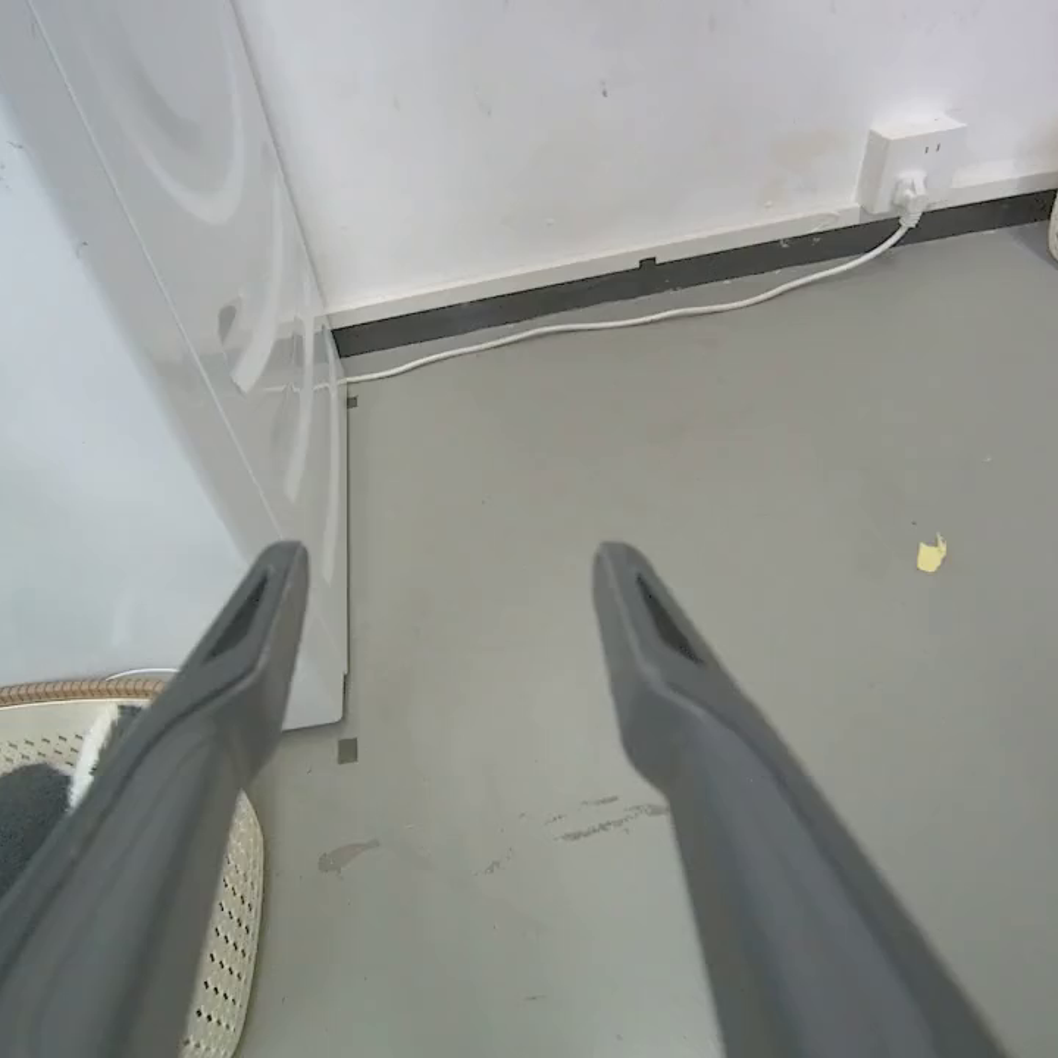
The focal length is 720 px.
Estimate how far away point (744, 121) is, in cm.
76.1
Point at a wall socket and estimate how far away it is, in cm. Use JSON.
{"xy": [908, 144], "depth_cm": 76.3}
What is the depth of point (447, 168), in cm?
76.9
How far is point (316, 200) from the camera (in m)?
0.782
